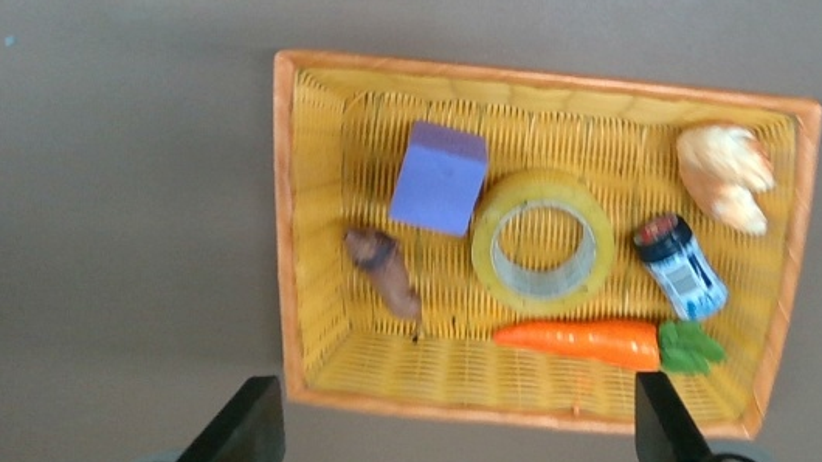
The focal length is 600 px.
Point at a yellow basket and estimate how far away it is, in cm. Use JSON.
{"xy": [346, 107], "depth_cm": 47.7}
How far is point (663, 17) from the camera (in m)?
0.475
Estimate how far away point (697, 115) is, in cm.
45.0
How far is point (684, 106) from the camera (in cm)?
43.6
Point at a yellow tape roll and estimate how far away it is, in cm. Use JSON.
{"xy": [532, 292], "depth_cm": 49.0}
